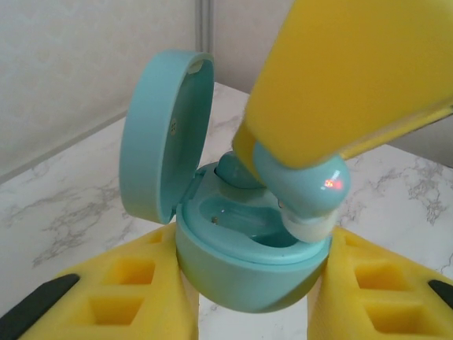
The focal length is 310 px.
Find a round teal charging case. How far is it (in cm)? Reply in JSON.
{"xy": [240, 257], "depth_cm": 6.1}
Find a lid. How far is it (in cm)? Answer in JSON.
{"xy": [165, 109], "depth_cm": 5.5}
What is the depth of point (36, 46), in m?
0.473
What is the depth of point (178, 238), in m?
0.069
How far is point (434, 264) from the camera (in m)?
0.427
